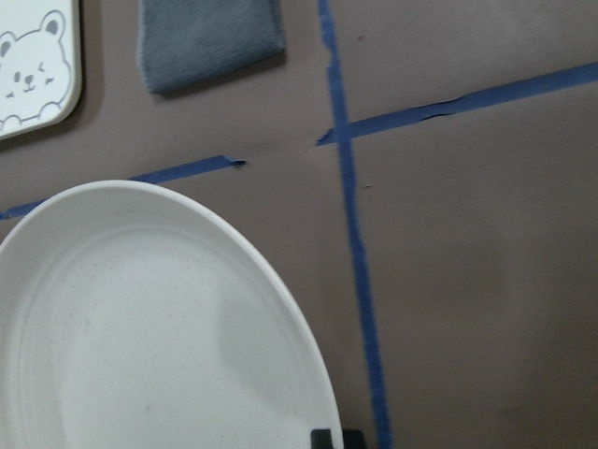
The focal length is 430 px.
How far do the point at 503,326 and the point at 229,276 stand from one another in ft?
0.483

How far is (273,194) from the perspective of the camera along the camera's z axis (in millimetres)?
290

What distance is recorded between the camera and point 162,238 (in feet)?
0.665

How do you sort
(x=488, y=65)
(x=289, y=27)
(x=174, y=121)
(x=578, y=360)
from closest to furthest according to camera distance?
(x=578, y=360) → (x=488, y=65) → (x=289, y=27) → (x=174, y=121)

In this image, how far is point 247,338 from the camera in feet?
0.652

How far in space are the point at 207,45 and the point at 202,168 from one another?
8.6 centimetres

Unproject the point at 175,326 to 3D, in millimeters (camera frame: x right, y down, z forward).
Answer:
(-59, 49, 203)

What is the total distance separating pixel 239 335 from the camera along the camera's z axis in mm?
199

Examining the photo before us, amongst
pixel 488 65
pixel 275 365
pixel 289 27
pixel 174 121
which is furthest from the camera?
pixel 174 121

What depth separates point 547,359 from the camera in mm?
221

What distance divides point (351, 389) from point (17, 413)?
18.2 centimetres

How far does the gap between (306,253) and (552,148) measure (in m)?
0.150

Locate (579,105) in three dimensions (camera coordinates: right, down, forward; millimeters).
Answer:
(142, -60, 219)

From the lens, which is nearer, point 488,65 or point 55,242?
point 55,242

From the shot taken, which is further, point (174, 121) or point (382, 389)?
point (174, 121)

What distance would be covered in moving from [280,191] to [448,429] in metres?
0.173

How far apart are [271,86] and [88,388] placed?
212 millimetres

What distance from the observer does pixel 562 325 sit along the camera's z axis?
21.9 cm

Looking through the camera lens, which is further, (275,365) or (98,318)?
(98,318)

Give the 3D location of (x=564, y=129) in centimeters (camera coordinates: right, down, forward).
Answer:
(13.6, -4.8, 22.2)

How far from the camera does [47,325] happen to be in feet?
0.733

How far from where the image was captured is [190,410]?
198 millimetres

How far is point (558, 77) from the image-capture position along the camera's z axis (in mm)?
223
